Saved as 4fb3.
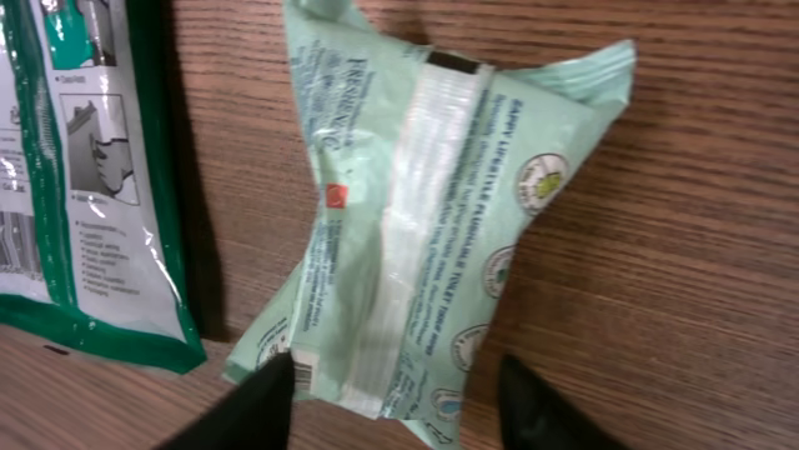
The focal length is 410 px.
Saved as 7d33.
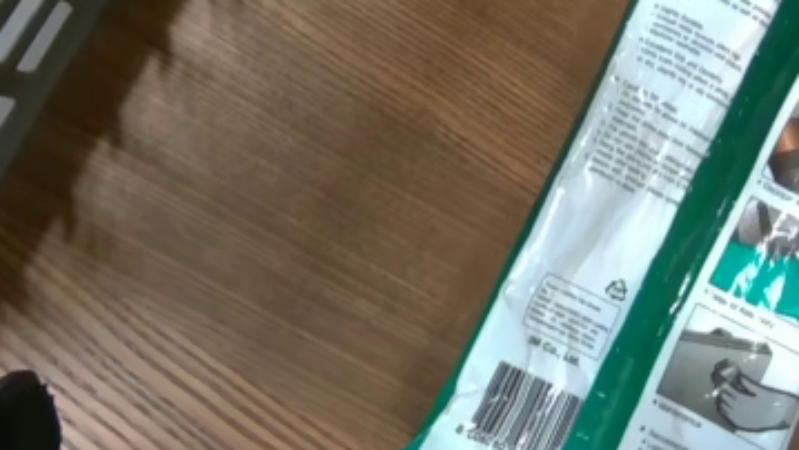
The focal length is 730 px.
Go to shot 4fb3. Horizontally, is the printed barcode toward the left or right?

left

